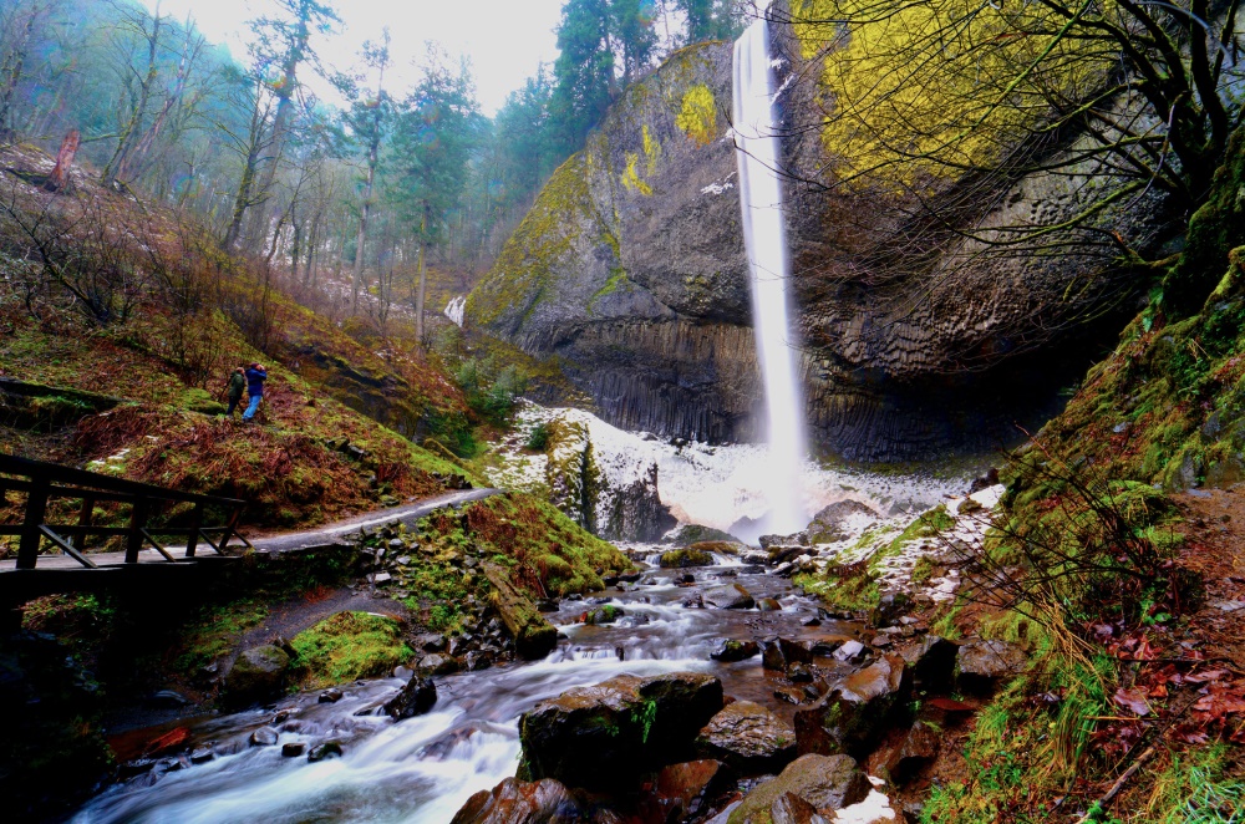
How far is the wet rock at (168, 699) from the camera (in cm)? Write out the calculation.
Endpoints: (147, 698), (189, 700)
Physical size ≈ 36.8 cm
Size in pixels = sqrt((189 - 147)^2 + (700 - 698)^2) = 42 px
Focal length ≈ 520 px
Distance = focal length * physical size / size in pixels = 520 * 36.8 / 42 = 455.6 cm
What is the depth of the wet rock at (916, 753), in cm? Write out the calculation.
Endpoints: (935, 725), (893, 783)
Physical size ≈ 37.8 cm
Size in pixels = sqrt((935 - 893)^2 + (783 - 725)^2) = 72 px
Distance = focal length * physical size / size in pixels = 520 * 37.8 / 72 = 273.0 cm
